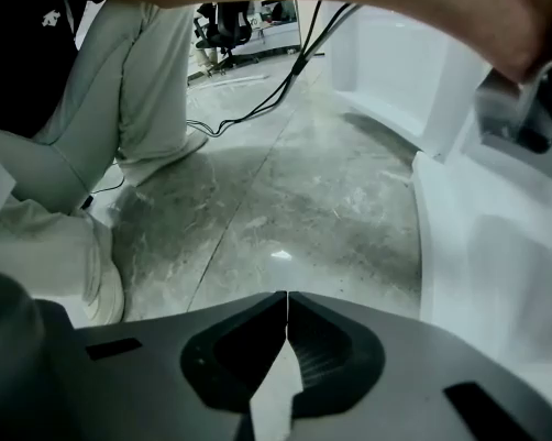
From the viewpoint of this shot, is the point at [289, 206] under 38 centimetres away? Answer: Yes.
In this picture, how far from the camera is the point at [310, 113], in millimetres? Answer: Somewhere near 393 millimetres.
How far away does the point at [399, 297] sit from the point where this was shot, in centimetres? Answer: Roughly 14.8 centimetres.
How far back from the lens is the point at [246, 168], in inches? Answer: Around 12.6 inches.
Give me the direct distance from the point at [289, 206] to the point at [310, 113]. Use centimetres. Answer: The distance is about 31.2 centimetres.
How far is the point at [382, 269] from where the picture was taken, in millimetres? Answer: The point at [382, 269] sits about 169 millimetres away.
